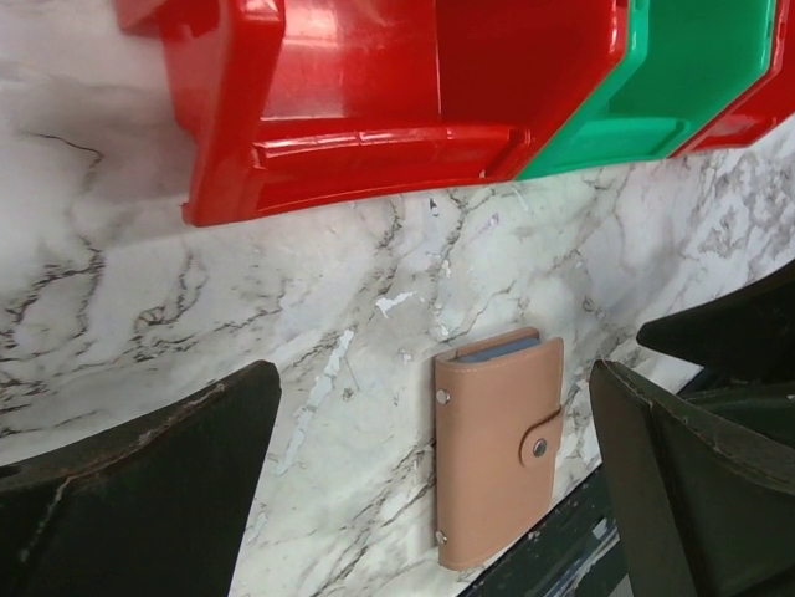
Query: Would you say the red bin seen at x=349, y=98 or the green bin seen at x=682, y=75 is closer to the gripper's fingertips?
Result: the red bin
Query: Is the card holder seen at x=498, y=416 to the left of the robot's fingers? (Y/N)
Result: N
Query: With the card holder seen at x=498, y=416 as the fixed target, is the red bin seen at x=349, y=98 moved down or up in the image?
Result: down
